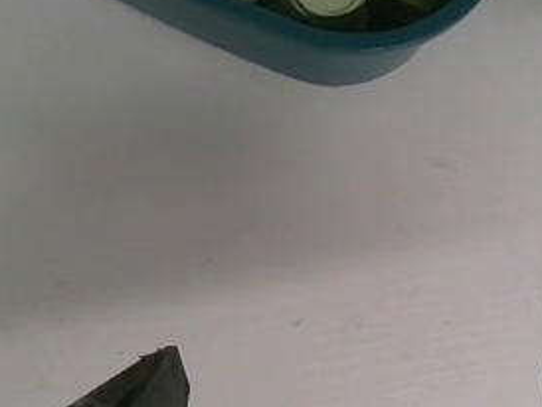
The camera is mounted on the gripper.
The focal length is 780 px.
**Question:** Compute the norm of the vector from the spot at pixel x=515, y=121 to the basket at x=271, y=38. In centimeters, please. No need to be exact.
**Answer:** 11 centimeters

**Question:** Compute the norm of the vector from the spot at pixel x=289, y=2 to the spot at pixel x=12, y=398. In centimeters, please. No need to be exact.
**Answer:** 16 centimeters

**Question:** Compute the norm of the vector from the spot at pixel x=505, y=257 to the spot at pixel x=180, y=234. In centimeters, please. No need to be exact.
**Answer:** 12 centimeters

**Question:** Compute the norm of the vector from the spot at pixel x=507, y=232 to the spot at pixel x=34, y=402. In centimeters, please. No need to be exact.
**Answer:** 17 centimeters

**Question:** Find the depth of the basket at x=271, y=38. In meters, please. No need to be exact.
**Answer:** 0.23 meters

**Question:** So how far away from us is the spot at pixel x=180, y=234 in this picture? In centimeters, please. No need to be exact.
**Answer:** 27 centimeters

